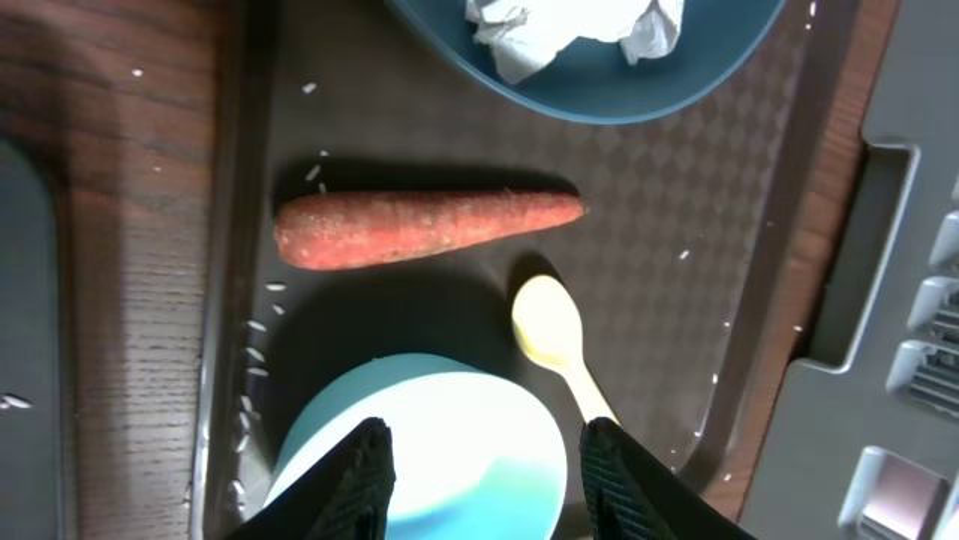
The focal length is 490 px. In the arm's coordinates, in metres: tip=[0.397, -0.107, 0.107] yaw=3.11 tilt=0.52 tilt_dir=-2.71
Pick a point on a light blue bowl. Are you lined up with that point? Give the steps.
Light blue bowl: pixel (591, 89)
Going straight down, the gripper lands at: (353, 296)
Gap right in the image ≈ 0.088 m
Gap up in the image ≈ 0.080 m
Image right, in the arm's axes = (cos(yaw), sin(yaw)) = (cos(3.11), sin(3.11)) = (-1.000, 0.032)
Image up, in the arm's axes = (-sin(yaw), cos(yaw)) = (-0.032, -1.000)
Move = gap right × image right + gap up × image up = 0.088 × (-1.000, 0.032) + 0.080 × (-0.032, -1.000) = (-0.091, -0.077) m
Goal = tip + move = (0.397, -0.107) + (-0.091, -0.077) = (0.306, -0.184) m
Distance to move = √((-0.091)² + (-0.077)²) = 0.119 m
Lined up (within 0.02 m)? 0.119 ≥ 0.02, so no
